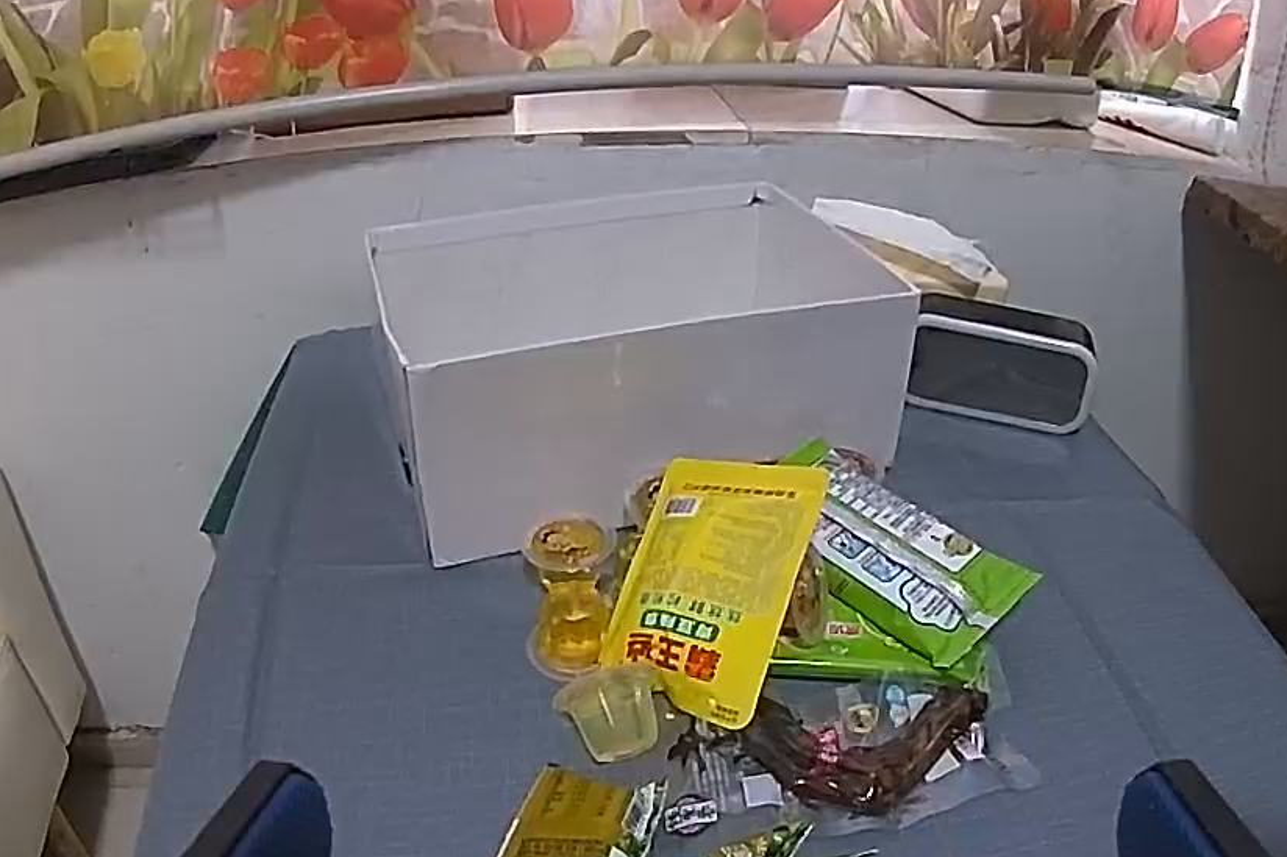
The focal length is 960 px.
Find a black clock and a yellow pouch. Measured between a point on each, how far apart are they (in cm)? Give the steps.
Black clock: at (1001, 367), depth ≈ 62.4 cm
Yellow pouch: at (709, 587), depth ≈ 42.4 cm
Gap across the image ≈ 22.9 cm
Depth gap = 62.4 − 42.4 = 20.0 cm
Distance = √(gap across the image² + depth gap²) = √(22.9² + 20.0²) = 30.4 cm
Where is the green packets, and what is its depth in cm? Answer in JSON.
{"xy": [912, 583], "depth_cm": 45.4}
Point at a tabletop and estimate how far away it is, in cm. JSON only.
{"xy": [1140, 659], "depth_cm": 46.3}
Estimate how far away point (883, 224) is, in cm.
64.8
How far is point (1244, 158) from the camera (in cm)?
88.3
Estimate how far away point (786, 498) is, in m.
0.440
